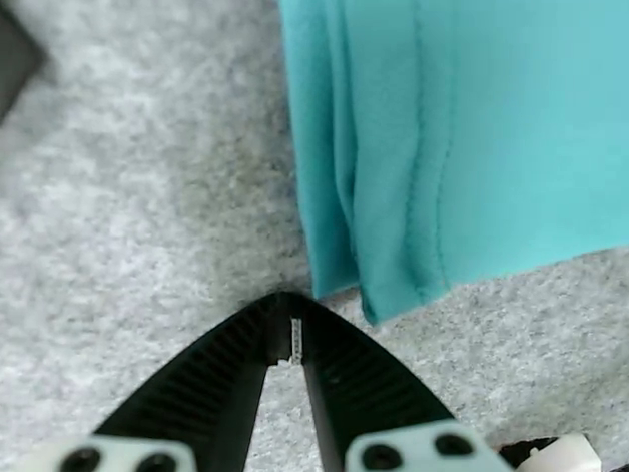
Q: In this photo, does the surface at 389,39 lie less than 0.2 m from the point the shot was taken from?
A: yes
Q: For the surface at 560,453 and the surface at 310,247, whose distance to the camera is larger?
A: the surface at 560,453
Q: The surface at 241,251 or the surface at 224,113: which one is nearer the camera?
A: the surface at 224,113
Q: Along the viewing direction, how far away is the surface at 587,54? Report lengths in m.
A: 0.097 m
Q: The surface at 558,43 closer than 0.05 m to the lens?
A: no
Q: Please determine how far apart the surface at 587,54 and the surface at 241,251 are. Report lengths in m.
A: 0.087 m
